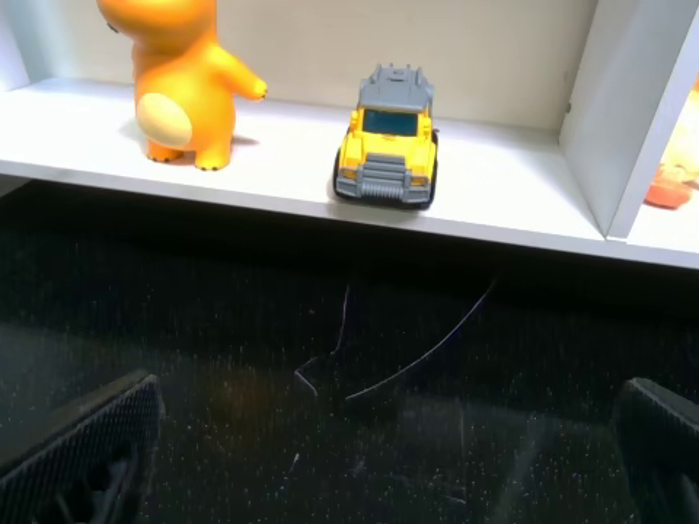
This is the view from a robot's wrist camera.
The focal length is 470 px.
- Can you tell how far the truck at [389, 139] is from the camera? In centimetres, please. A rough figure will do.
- 28 cm
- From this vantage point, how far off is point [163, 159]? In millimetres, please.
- 342 mm
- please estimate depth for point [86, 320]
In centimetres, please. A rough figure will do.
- 34 cm
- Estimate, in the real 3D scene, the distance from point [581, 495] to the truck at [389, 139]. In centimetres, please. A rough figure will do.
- 22 cm
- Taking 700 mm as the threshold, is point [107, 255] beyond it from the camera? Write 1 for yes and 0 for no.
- 0
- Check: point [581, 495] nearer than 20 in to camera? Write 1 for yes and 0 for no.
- 1
